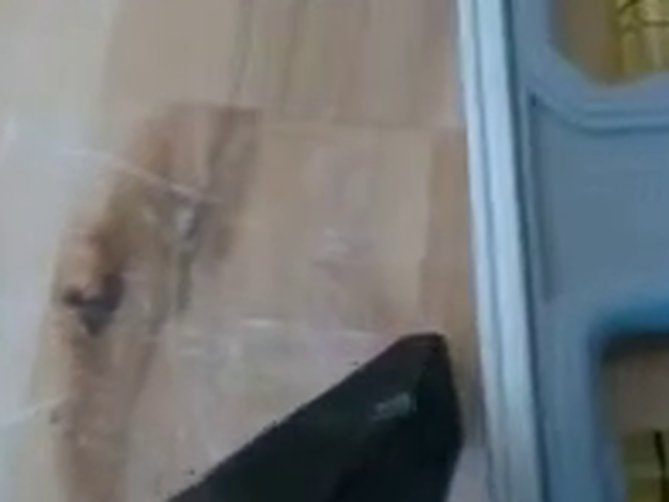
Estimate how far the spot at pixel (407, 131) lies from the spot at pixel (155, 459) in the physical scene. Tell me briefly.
Best guess: 0.040 m.
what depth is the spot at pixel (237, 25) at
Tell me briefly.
The spot at pixel (237, 25) sits about 0.121 m away.
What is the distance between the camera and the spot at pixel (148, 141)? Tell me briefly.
Roughly 0.120 m from the viewpoint.
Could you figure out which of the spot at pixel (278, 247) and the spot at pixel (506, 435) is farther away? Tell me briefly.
It would be the spot at pixel (278, 247).
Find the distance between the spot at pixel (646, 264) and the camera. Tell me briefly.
Close to 0.091 m.
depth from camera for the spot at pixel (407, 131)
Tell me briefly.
It's roughly 0.114 m from the lens.
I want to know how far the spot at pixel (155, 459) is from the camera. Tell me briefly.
Approximately 0.112 m.
